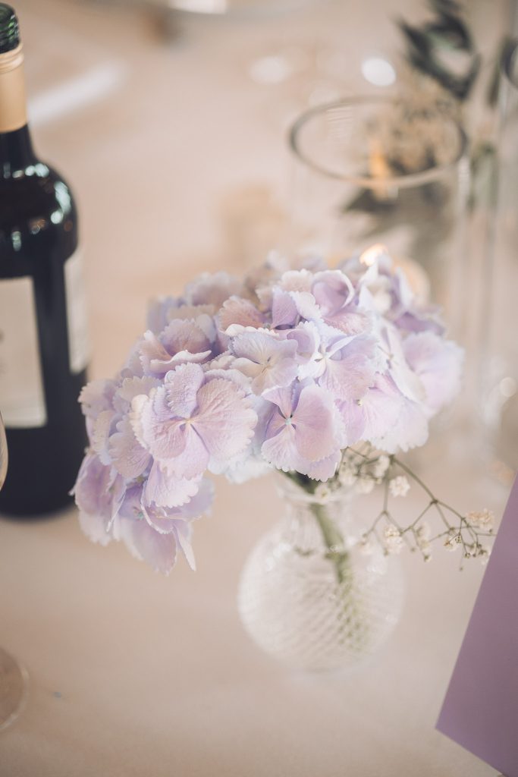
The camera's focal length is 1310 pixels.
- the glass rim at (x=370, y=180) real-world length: 9.0 cm
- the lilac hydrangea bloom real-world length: 15.9 cm
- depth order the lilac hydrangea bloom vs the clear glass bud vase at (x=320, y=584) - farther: The clear glass bud vase
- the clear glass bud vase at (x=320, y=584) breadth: 7.7 cm
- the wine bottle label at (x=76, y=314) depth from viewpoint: 66.2 cm
